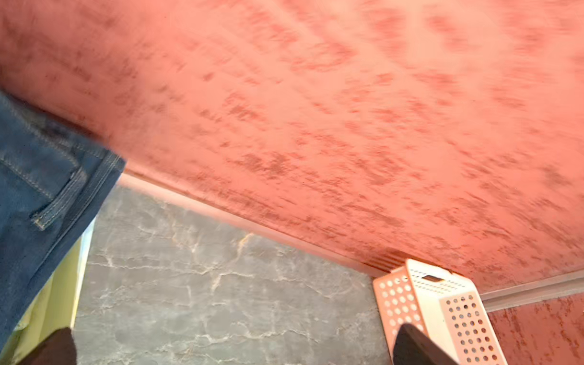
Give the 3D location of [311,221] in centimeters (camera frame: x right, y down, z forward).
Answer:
(2.7, 5.8, 55.6)

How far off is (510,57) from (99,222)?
1.434 feet

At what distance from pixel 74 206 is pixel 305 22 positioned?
0.26m

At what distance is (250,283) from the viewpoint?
0.46 metres

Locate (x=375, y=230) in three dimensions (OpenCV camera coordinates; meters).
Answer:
(0.135, 0.075, 0.592)

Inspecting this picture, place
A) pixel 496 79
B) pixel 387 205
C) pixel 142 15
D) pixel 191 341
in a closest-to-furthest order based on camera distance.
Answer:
pixel 142 15, pixel 496 79, pixel 191 341, pixel 387 205

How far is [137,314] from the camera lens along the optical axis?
334mm

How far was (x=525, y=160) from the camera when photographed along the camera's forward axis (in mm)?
455

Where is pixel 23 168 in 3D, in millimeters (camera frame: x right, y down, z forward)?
(-226, -11, 237)

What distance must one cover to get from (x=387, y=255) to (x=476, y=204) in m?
0.20

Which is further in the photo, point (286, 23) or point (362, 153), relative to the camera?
point (362, 153)

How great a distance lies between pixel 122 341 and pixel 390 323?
1.518 ft

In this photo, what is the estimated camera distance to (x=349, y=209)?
1.737ft

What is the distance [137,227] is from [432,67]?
353mm

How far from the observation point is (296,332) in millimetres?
486

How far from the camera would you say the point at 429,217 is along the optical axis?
1.845 ft

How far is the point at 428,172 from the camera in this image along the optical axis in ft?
1.50

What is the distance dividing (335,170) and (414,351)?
0.35 meters

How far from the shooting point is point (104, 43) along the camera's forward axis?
0.26m

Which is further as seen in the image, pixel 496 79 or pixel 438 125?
pixel 438 125

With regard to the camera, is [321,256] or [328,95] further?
[321,256]

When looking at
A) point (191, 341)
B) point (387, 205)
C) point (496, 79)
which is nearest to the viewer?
point (496, 79)

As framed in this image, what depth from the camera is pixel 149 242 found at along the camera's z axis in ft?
1.24
